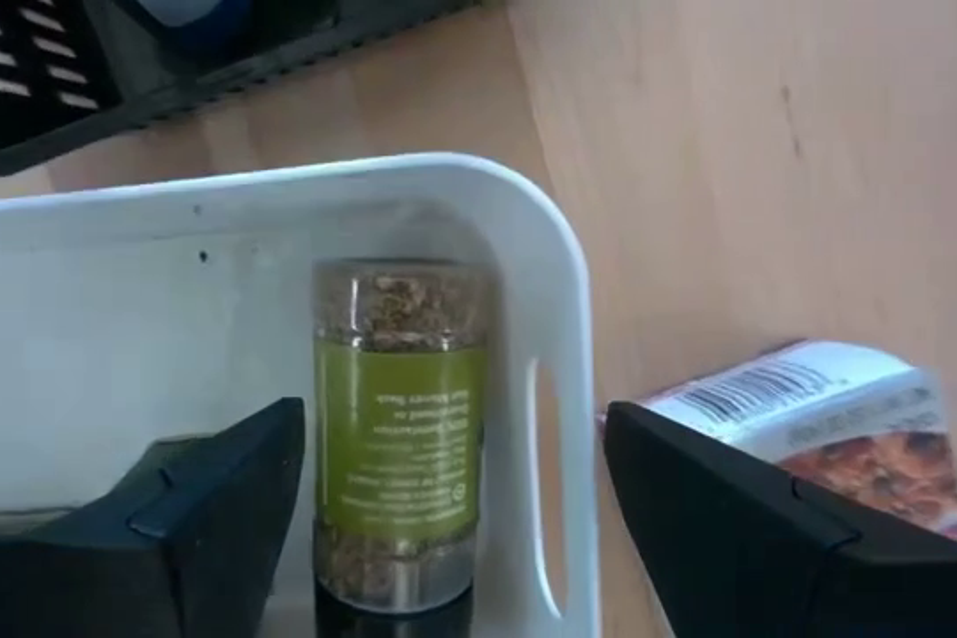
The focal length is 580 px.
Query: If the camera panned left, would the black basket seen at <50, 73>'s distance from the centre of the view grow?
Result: no
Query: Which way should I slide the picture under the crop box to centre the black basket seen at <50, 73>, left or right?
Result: right
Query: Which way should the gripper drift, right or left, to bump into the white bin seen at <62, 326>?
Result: left
